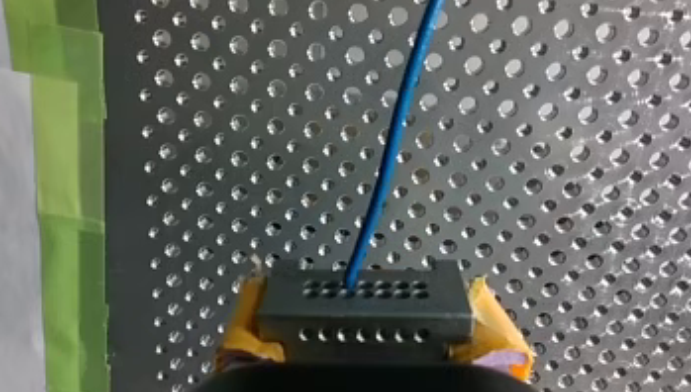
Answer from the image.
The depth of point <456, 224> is 32.9 cm.
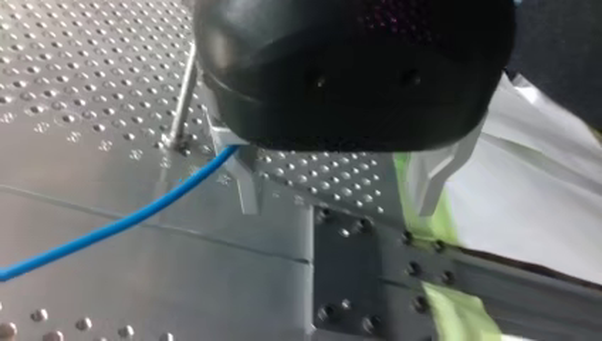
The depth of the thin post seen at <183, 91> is 28.5 cm.
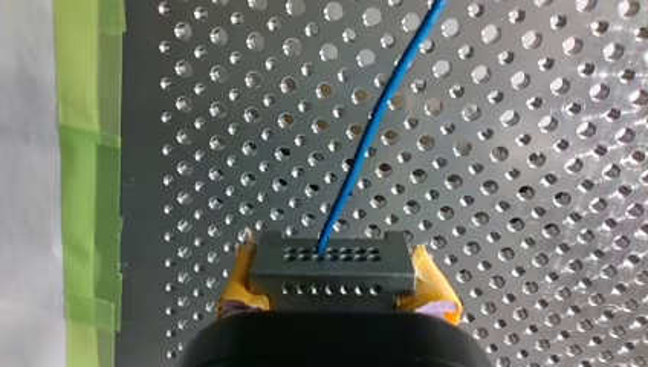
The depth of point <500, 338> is 30.1 cm.
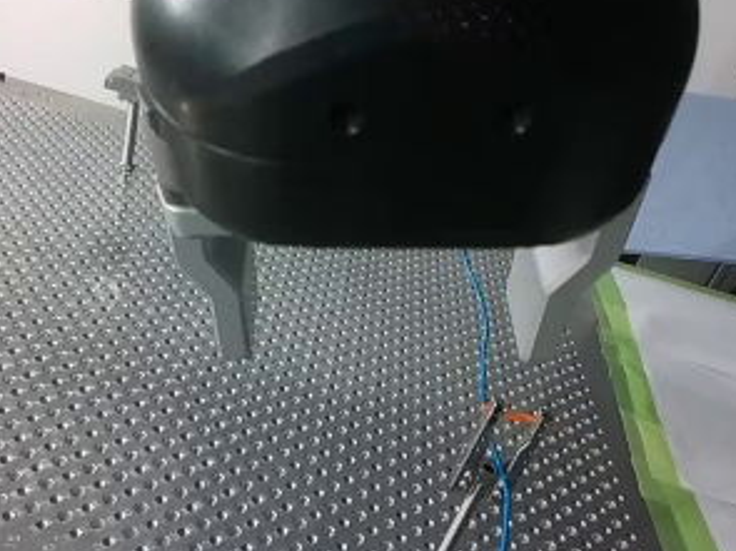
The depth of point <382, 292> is 77.6 cm.
